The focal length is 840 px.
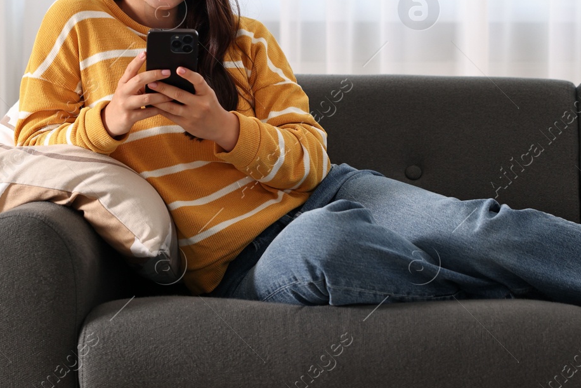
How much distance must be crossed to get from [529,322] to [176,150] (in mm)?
643

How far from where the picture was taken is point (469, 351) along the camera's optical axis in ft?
3.98

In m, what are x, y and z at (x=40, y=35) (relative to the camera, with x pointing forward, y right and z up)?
(1.46, -0.44, 0.28)

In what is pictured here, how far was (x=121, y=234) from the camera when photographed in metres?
1.32

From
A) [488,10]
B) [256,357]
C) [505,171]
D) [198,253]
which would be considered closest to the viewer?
[256,357]

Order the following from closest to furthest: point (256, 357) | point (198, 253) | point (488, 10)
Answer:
1. point (256, 357)
2. point (198, 253)
3. point (488, 10)

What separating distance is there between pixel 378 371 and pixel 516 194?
2.33 feet

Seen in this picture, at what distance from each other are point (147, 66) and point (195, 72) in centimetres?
8

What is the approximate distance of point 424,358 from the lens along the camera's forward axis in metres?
1.21

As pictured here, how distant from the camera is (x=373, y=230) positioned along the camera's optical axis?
1304mm

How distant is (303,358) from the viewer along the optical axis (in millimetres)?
1215

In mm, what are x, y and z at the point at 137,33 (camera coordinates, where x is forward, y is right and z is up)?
(1499, -277, 290)

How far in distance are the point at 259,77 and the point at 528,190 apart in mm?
639

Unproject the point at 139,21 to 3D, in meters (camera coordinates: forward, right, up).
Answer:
(1.53, -0.28, 0.32)

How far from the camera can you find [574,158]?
1.78 m

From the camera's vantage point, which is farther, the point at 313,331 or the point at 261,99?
the point at 261,99

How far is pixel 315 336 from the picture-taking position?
1.22 meters

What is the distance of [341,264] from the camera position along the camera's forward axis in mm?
1240

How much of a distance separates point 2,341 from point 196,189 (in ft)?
1.31

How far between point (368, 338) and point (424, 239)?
0.76 ft

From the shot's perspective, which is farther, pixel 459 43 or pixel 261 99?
pixel 459 43

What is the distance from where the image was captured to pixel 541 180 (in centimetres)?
177

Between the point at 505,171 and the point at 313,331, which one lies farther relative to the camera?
the point at 505,171
